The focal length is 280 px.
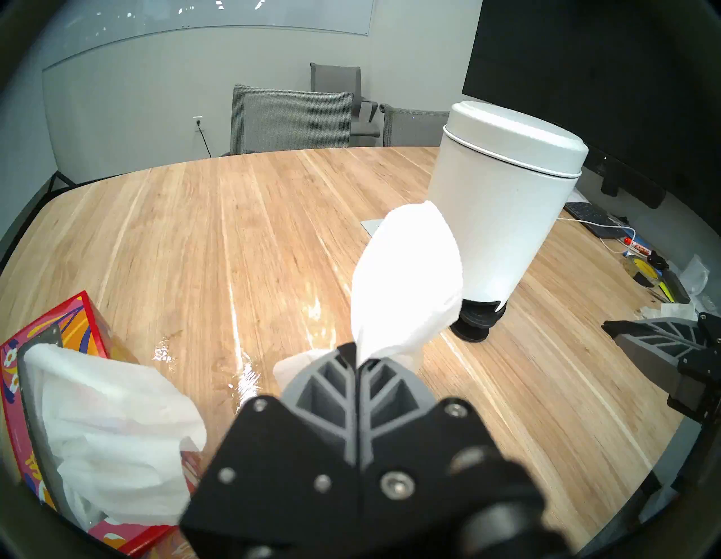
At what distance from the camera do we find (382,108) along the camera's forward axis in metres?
1.04

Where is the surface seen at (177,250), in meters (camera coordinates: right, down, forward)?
(-0.313, -0.047, 0.446)

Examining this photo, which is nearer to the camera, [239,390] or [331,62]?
[239,390]

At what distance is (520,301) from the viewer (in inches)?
17.89

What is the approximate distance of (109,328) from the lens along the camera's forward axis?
22.7cm

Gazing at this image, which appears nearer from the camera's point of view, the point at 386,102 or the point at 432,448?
the point at 432,448

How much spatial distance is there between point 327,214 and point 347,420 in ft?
1.80

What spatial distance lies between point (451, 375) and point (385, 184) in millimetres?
565

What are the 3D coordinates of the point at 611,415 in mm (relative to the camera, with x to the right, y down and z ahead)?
(344, 187, 298)

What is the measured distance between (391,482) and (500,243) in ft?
1.01

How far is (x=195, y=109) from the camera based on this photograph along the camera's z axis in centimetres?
200.2

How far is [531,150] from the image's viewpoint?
238mm

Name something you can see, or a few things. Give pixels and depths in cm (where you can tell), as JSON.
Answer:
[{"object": "red floral tissue box", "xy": [76, 326]}, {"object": "thin white paper tissue", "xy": [405, 281], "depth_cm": 12.2}]

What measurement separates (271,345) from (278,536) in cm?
31.0

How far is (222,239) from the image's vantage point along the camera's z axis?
18.99 inches

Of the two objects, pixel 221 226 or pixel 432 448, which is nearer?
pixel 432 448

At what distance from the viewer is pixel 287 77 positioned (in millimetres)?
2125

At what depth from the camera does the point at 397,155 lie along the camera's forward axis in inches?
38.42
